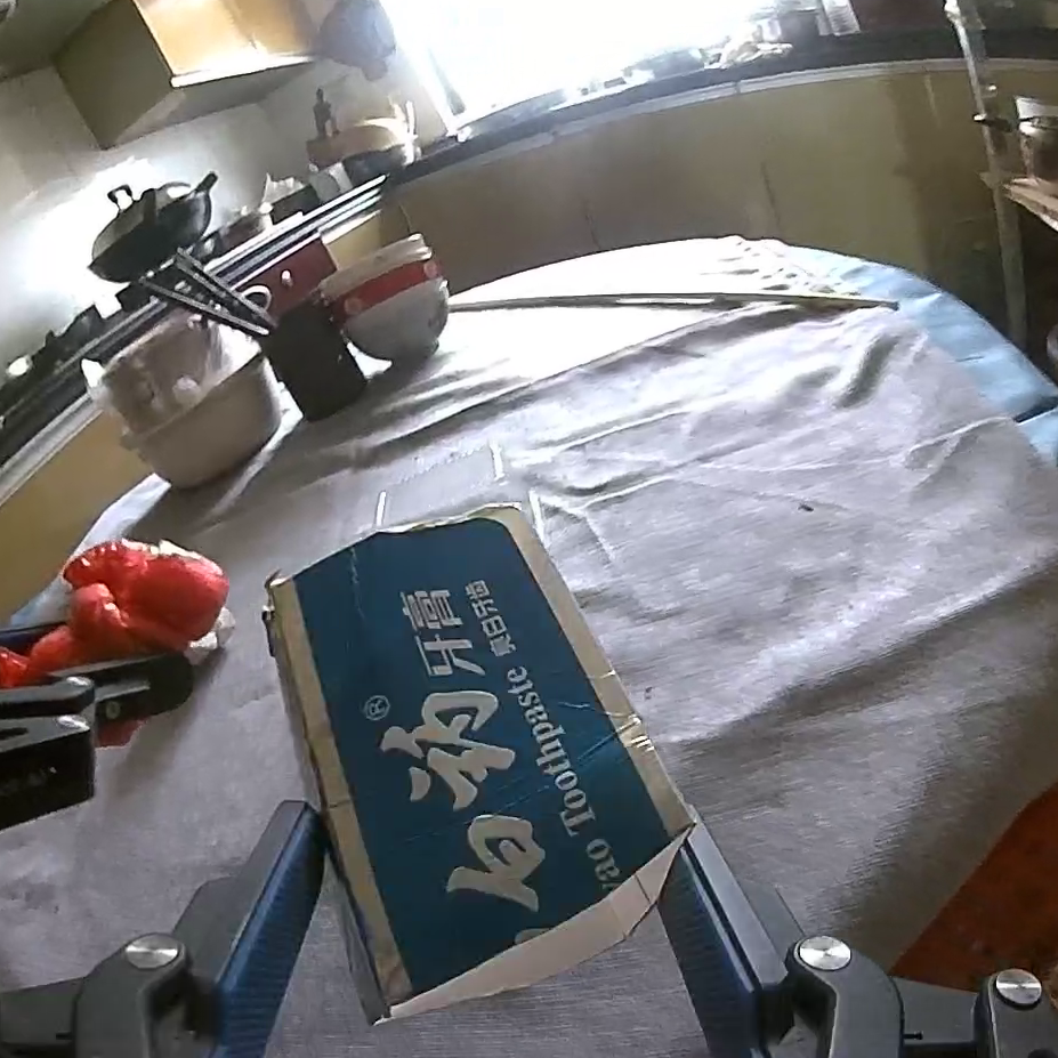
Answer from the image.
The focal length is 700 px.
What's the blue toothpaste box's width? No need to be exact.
56 millimeters
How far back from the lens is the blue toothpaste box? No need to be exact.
115 millimeters
